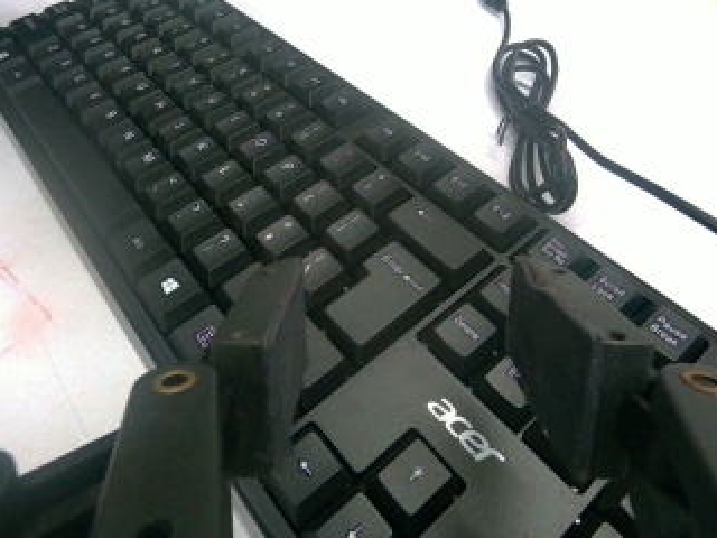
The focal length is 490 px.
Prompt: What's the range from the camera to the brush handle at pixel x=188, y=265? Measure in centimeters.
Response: This photo doesn't show any brush handle.

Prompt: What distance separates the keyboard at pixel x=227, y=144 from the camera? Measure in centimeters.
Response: 19.5 cm

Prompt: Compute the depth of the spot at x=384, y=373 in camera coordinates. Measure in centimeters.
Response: 13.6 cm

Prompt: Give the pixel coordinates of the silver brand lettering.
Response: x=464, y=431

